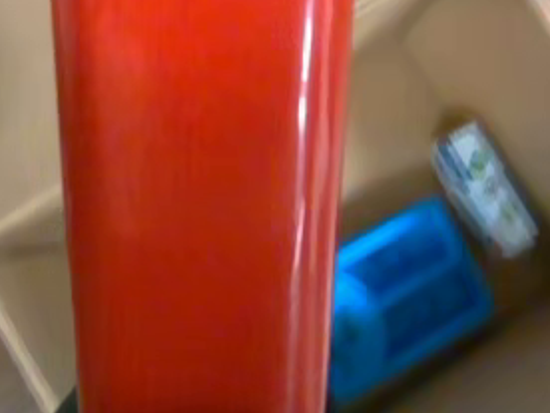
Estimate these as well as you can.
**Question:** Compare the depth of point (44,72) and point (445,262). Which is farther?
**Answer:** point (445,262)

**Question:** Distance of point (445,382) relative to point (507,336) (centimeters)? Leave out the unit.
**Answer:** 3.4

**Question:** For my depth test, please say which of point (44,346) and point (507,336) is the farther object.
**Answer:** point (507,336)

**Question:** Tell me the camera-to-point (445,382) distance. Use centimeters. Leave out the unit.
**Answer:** 26.9

